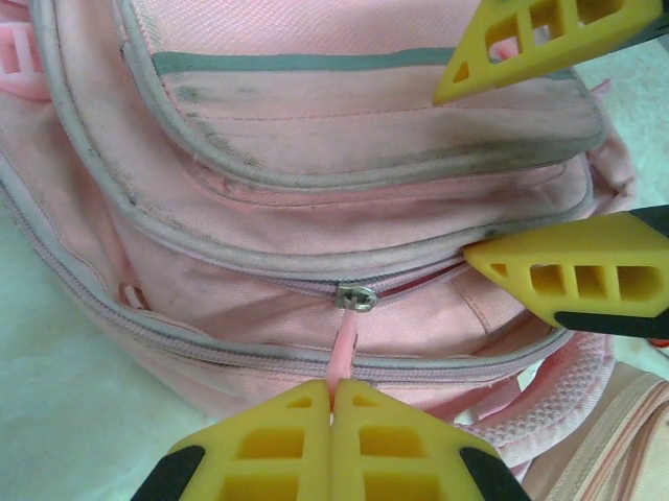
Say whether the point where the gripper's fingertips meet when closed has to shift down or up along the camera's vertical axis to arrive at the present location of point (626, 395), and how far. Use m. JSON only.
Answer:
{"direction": "down", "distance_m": 0.044}

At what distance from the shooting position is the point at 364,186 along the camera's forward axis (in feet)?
0.448

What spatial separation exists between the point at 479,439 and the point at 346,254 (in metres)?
0.074

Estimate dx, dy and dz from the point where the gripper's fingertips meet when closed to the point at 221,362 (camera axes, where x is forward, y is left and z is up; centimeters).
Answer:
(3.3, 3.4, 0.1)

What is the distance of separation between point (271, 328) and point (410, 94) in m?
0.104

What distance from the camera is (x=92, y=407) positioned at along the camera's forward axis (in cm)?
15.1

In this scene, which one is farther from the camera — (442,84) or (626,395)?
(626,395)

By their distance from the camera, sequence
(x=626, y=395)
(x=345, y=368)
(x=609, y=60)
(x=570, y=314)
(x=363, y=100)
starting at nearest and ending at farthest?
(x=345, y=368) → (x=570, y=314) → (x=363, y=100) → (x=626, y=395) → (x=609, y=60)

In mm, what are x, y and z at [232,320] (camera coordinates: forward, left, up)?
(133, 31, -22)

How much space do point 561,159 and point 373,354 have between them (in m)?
0.108

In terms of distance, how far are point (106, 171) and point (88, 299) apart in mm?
41

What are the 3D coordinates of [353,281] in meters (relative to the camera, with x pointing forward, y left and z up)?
(0.133, -0.008, -0.009)

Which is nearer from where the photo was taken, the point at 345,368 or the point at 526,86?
the point at 345,368

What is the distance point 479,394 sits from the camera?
0.510 ft

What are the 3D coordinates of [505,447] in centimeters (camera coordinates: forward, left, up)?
(14.2, -6.2, -6.8)

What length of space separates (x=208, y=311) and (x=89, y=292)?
1.50 inches

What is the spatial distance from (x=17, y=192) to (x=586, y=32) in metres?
0.180

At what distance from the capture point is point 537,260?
127mm

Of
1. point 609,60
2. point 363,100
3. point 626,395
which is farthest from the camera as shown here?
point 609,60

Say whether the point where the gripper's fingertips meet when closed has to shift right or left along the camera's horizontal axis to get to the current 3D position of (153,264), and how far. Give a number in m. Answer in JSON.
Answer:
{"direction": "left", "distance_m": 0.058}

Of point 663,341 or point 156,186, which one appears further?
point 663,341

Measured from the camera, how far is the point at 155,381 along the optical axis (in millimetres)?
162

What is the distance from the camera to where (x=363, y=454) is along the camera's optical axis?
0.072m

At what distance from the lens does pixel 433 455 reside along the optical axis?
62mm

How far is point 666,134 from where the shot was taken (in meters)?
0.410

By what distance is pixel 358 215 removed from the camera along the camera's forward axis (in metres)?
0.139

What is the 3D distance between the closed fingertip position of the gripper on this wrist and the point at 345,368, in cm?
1.2
